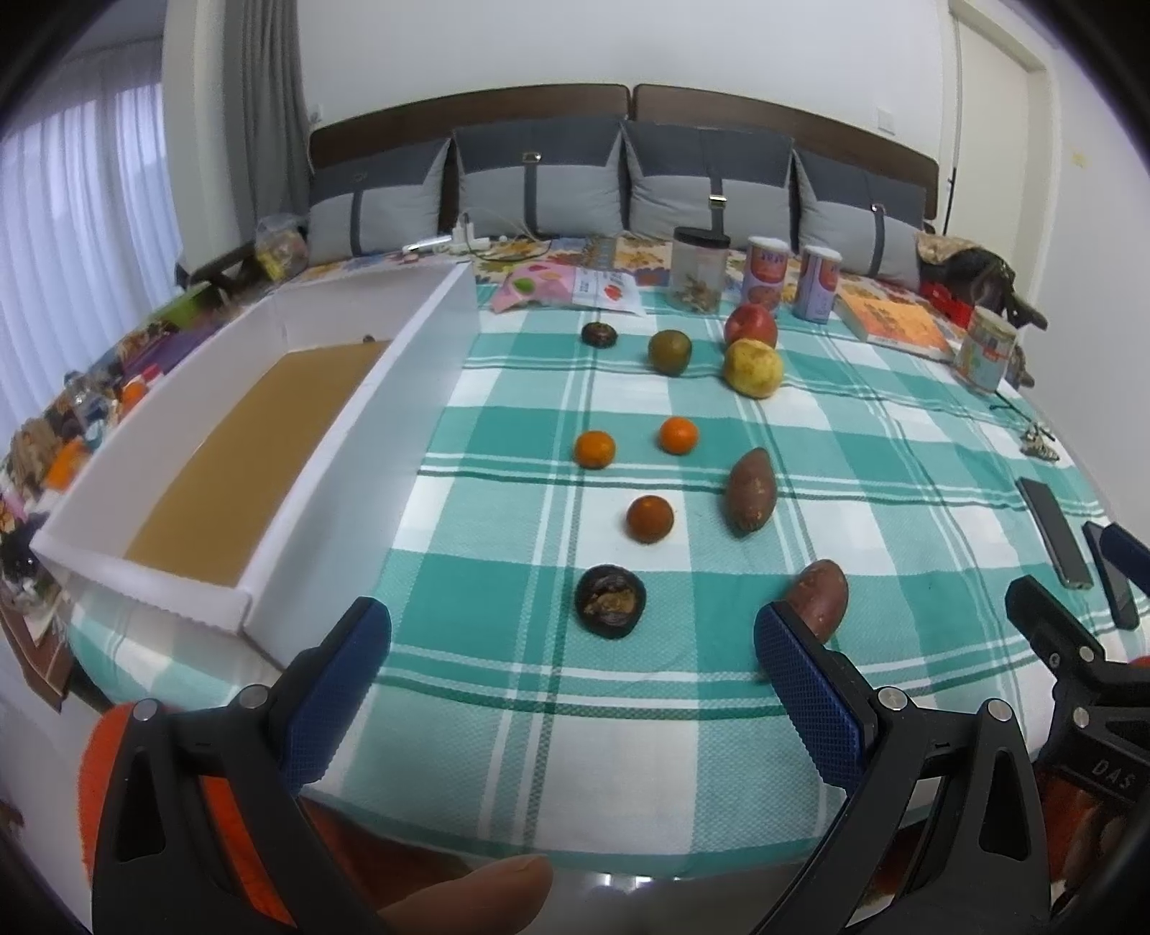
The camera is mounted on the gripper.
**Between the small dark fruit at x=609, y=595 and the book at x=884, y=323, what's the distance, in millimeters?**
677 millimeters

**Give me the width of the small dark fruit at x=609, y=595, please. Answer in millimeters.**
40 millimeters

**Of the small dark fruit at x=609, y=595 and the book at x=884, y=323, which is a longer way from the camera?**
the book

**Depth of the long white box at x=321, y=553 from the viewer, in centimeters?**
20.2 centimeters

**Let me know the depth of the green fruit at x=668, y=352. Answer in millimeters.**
440 millimeters

